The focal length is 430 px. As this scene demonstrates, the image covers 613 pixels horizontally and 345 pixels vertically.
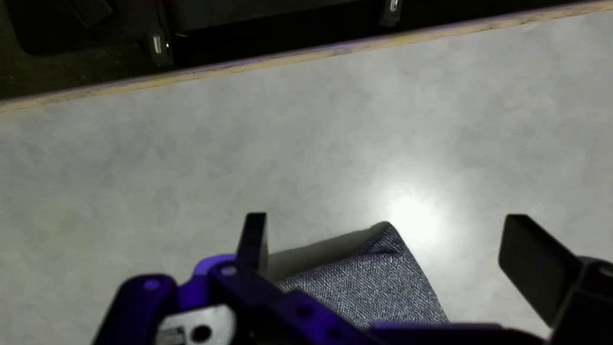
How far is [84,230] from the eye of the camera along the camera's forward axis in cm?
51.0

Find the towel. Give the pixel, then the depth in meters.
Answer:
(375, 287), 0.511 meters

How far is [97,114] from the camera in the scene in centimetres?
46.9

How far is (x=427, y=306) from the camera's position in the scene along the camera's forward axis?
522 millimetres

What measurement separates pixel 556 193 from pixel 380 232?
21.4 cm

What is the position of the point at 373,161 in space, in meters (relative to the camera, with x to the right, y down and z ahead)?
(0.077, -0.013, 0.494)

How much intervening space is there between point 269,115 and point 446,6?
8.92 inches

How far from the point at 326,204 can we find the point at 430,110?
6.26 inches

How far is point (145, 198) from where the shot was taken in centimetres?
49.9

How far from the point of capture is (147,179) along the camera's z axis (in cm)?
49.2

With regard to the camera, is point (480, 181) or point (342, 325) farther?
point (480, 181)

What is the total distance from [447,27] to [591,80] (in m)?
0.17

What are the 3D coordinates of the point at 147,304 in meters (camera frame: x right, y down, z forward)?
(-0.037, 0.030, 0.099)

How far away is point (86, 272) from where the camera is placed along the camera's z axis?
0.53 metres

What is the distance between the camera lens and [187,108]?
469 millimetres

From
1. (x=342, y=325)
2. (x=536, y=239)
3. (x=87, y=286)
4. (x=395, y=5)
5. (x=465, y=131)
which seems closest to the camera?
(x=342, y=325)

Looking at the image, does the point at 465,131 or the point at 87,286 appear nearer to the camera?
the point at 465,131

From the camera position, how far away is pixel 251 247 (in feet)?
0.42
